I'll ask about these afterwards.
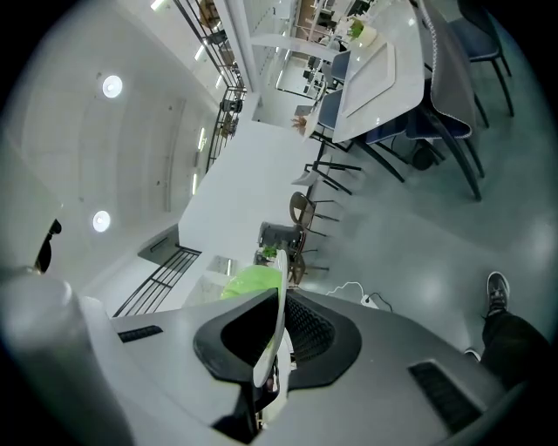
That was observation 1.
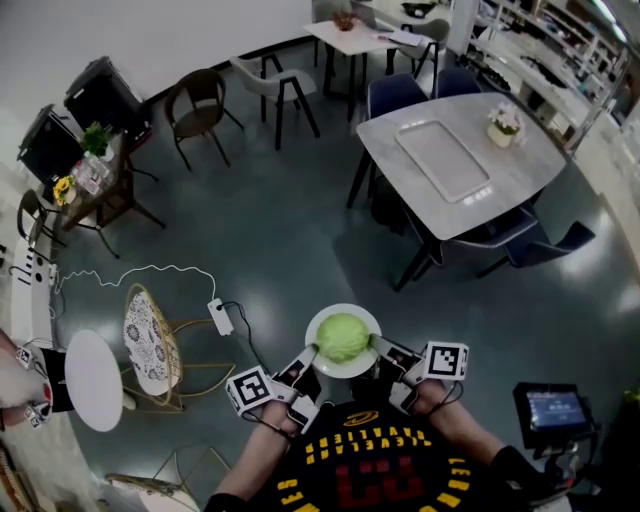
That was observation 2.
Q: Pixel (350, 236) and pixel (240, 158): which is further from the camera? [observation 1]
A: pixel (240, 158)
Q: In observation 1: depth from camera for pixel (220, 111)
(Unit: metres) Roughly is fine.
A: 3.6
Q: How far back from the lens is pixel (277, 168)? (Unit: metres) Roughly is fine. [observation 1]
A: 2.9
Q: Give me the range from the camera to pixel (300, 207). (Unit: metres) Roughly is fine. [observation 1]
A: 2.2
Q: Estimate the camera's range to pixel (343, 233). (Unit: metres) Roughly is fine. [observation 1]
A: 1.6
